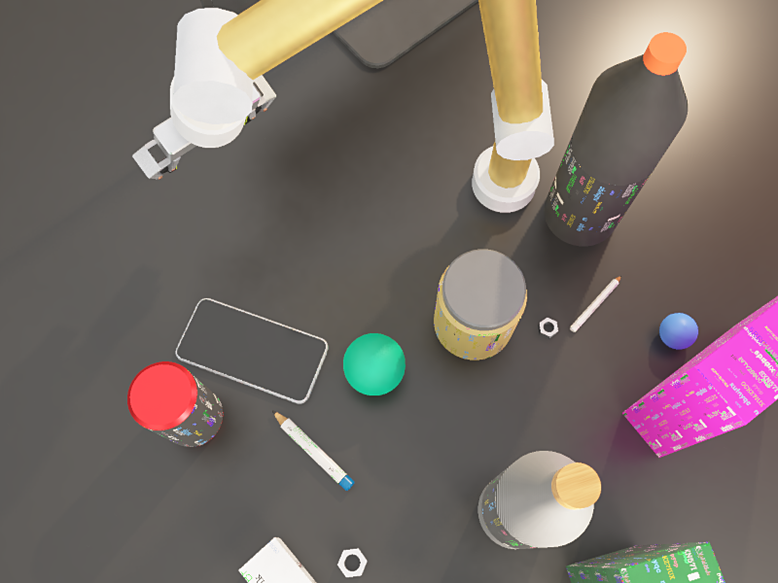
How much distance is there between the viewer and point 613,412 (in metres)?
0.829

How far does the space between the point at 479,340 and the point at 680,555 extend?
0.270 metres

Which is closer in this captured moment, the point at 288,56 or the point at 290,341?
the point at 288,56

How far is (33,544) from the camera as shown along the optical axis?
2.595 ft

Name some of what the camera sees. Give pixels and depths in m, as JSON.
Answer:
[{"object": "bottle", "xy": [539, 501], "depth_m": 0.572}]

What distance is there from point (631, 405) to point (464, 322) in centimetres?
23.1

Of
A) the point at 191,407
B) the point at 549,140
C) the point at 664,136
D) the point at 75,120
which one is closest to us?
the point at 664,136

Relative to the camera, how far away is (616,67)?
677 mm

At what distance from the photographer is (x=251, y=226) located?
0.907 metres

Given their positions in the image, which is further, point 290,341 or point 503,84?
point 290,341

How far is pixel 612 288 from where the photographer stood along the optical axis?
86.8cm

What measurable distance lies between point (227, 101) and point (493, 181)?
0.395m

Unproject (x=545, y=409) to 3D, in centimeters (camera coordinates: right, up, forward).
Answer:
(17.0, -12.9, 83.1)

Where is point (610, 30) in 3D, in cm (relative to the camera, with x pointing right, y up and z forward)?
(28.8, 34.0, 99.3)

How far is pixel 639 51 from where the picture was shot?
0.982 meters

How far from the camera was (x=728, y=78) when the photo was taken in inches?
38.08

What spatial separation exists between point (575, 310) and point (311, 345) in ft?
0.989

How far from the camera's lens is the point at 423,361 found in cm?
85.0
